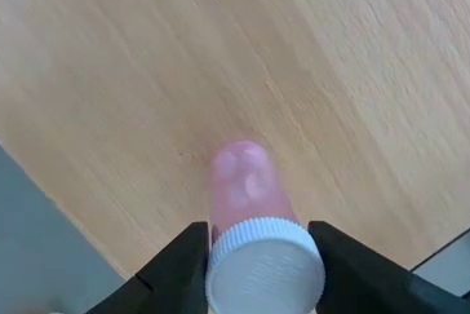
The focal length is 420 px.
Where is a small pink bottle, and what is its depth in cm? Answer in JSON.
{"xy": [266, 274], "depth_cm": 8.7}
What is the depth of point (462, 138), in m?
0.165
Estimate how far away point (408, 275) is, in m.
0.076
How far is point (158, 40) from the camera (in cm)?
13.9
